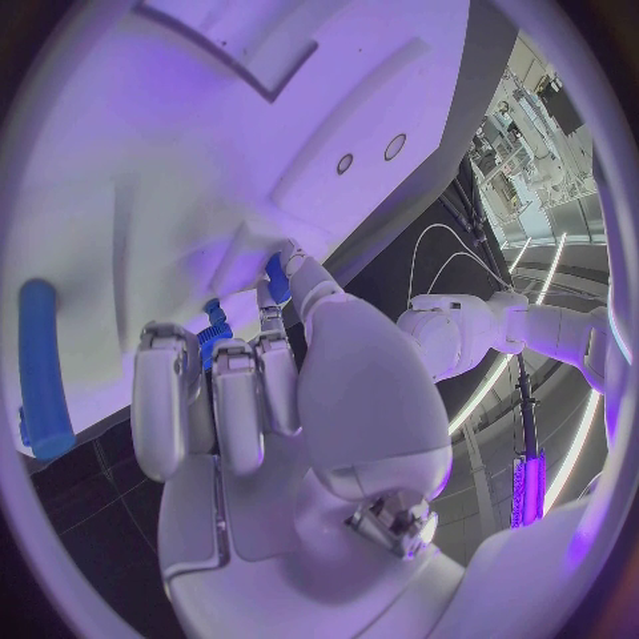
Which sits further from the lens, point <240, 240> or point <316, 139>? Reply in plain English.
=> That would be point <240, 240>.
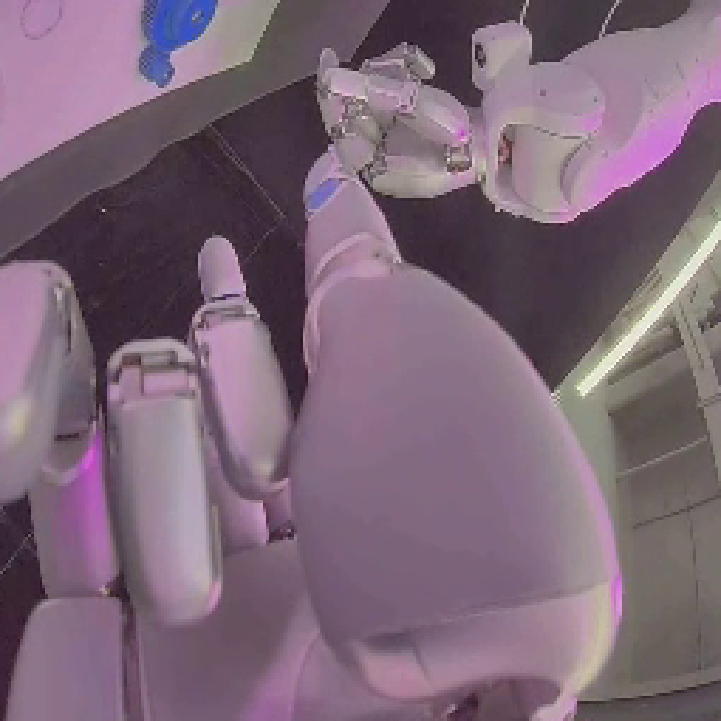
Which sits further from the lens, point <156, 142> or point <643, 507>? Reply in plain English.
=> That would be point <643, 507>.
